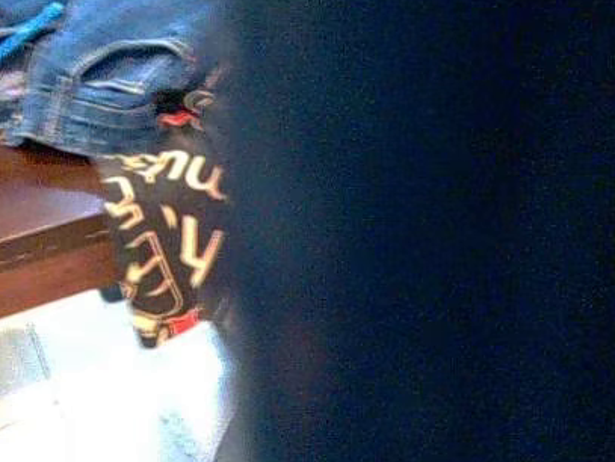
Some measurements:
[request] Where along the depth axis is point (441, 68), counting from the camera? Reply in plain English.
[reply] It's roughly 0.068 m from the lens.
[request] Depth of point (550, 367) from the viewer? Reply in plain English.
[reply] I'd estimate 0.078 m.
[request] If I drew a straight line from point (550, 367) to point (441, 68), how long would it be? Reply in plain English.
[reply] Around 0.039 m, point to point.
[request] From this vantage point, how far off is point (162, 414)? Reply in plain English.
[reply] It's about 1.139 m away.
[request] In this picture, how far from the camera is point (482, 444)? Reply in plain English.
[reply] The depth is 0.084 m.
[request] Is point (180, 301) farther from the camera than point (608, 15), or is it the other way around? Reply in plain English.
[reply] The more distant is point (180, 301).
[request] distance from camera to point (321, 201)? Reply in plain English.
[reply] That's 0.084 m.
